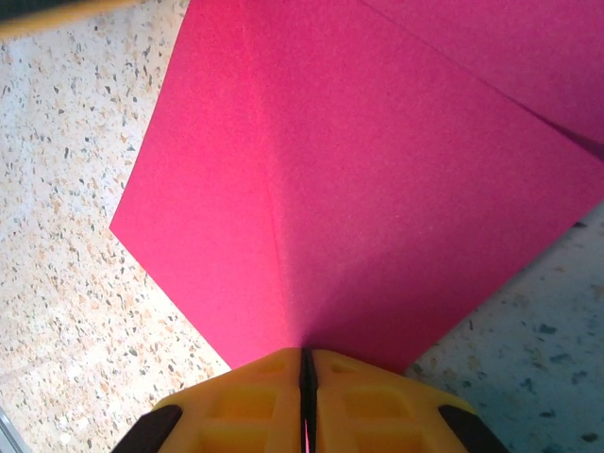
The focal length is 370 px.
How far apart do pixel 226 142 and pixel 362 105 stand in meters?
0.04

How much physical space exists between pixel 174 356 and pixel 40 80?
112 millimetres

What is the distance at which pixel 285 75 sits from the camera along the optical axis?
8.0 cm

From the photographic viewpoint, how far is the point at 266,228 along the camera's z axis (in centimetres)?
9.1

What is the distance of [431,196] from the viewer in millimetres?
69

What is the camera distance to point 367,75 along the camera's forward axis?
0.232ft

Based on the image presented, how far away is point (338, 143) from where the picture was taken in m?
0.08

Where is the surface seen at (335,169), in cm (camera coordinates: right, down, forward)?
(0.7, -1.3, 7.8)

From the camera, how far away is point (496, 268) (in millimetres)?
66

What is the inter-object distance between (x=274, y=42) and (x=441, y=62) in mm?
36

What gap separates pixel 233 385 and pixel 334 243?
0.04 metres

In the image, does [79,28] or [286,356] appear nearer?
[286,356]

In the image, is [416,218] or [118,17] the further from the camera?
[118,17]

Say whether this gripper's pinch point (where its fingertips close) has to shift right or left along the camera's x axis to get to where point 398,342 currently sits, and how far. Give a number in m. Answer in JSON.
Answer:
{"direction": "right", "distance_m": 0.019}

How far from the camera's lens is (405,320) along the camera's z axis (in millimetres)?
77

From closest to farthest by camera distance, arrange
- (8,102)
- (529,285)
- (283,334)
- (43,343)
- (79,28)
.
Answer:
(529,285), (283,334), (79,28), (8,102), (43,343)

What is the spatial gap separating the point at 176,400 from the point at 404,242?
0.05m

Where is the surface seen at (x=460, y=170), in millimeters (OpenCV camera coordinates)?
(28, -11, 65)

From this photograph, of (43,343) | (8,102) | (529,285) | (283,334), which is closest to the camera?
(529,285)

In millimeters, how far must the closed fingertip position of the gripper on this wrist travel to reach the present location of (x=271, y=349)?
12

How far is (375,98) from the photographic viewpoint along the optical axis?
2.79 inches

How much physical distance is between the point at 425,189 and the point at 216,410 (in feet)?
0.18

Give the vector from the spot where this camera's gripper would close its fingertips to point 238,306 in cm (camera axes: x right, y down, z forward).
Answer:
(-1.9, -1.4, 0.9)

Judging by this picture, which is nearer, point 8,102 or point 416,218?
point 416,218

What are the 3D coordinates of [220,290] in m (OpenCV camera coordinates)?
(-0.023, 0.017, 0.104)

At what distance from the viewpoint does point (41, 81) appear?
0.13 m

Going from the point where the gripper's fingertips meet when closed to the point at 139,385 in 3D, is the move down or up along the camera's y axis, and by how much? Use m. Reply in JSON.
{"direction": "down", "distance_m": 0.024}
